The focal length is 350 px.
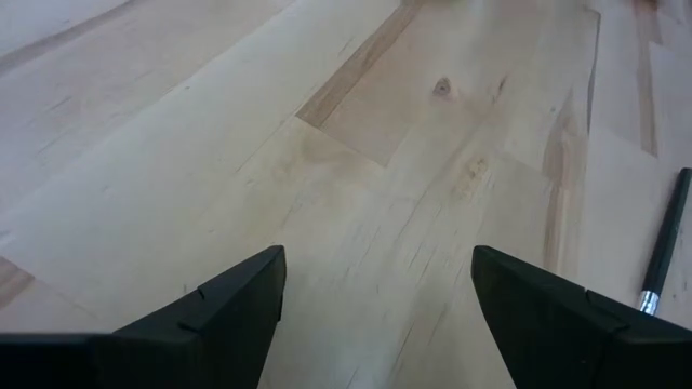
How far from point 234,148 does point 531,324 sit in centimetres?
11.0

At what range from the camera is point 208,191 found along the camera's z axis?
12.0 centimetres

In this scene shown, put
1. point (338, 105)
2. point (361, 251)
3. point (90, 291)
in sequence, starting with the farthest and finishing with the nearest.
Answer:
point (338, 105)
point (361, 251)
point (90, 291)

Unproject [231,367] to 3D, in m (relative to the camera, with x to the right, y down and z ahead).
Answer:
(-0.024, 0.034, 0.070)

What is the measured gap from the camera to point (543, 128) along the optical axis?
186 mm

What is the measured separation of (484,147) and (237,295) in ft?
0.448

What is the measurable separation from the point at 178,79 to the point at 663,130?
10.88 inches

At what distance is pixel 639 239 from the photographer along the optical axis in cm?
16.1

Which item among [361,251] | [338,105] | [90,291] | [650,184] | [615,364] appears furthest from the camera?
[650,184]

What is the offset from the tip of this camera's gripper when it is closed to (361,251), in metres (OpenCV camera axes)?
(-0.006, 0.000, 0.013)

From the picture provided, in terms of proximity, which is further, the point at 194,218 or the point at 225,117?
the point at 225,117

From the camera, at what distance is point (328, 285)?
11.4 centimetres

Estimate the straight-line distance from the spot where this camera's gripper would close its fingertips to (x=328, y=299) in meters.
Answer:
0.021

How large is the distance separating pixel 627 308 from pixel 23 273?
145 mm

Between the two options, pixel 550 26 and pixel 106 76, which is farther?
pixel 550 26

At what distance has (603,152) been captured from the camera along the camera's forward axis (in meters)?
0.189

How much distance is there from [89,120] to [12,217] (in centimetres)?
4.0

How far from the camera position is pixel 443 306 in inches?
4.72

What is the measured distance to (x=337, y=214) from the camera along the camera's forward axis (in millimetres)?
128

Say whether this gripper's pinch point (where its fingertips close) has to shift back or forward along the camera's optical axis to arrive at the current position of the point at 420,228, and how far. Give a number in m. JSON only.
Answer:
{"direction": "forward", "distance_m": 0.024}

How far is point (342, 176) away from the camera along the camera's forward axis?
137 mm

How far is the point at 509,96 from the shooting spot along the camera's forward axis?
19.3 centimetres

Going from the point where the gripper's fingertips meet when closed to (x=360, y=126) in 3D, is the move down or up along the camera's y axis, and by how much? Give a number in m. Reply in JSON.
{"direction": "up", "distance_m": 0.050}

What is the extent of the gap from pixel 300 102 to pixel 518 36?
169 millimetres

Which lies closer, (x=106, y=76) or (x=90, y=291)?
(x=90, y=291)

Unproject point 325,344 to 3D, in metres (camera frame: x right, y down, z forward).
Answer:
(-0.007, 0.044, 0.104)

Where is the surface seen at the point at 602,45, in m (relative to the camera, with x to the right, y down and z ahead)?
(0.188, -0.113, 0.257)
